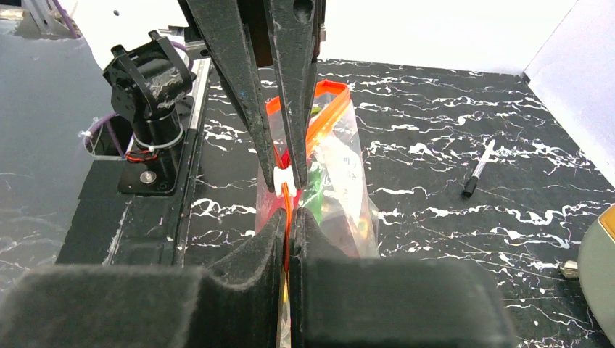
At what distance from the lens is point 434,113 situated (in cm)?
59.6

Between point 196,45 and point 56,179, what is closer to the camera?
point 196,45

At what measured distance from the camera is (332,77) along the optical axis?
24.43 inches

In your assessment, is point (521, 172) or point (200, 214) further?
point (521, 172)

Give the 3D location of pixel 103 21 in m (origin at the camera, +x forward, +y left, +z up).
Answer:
(0.319, 0.210, 0.160)

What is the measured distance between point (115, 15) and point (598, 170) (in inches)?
30.76

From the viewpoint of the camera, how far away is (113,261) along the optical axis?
13.49 inches

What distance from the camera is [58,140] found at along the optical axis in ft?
1.42

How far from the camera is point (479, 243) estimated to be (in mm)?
428

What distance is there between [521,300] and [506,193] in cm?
17.4

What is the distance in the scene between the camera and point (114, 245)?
13.80 inches

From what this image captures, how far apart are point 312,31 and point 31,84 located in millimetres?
577

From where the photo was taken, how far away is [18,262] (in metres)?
0.33

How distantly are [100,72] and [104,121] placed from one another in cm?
13.0

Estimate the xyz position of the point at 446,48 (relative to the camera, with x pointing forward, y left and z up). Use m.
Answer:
(0.702, -0.311, 0.290)

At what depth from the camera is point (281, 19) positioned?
4.79 inches

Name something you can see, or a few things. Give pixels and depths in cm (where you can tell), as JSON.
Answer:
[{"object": "bag", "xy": [333, 167]}, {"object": "zipper strip", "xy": [288, 206], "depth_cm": 14.5}]

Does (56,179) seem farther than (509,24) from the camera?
No
